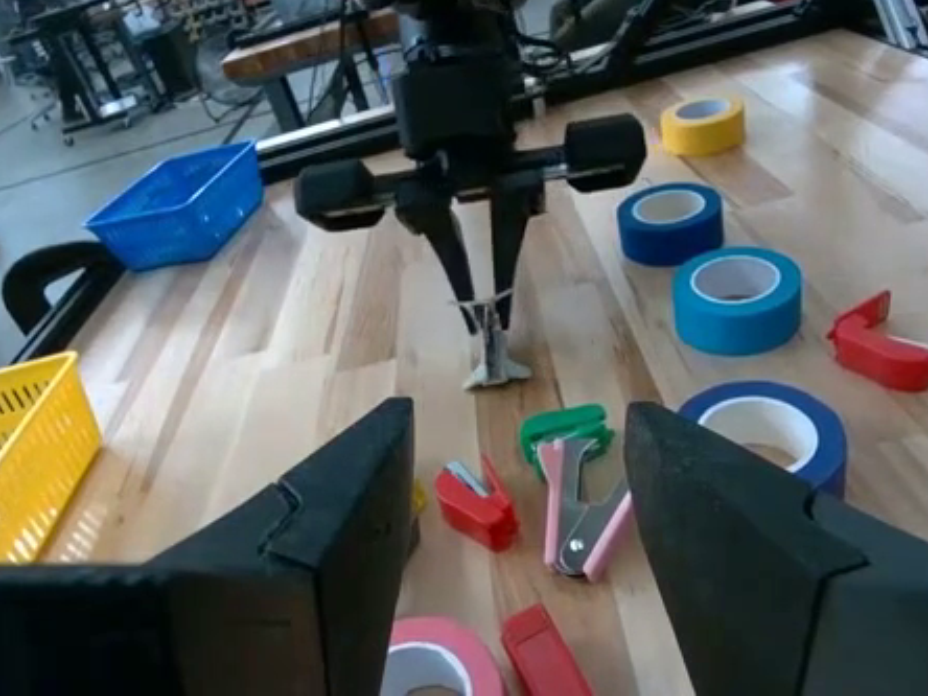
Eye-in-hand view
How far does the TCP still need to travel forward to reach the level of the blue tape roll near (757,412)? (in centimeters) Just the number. 14.3
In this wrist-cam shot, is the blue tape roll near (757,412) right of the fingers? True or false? true
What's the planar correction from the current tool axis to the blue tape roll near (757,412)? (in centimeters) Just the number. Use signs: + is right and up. [10.6, -6.8]
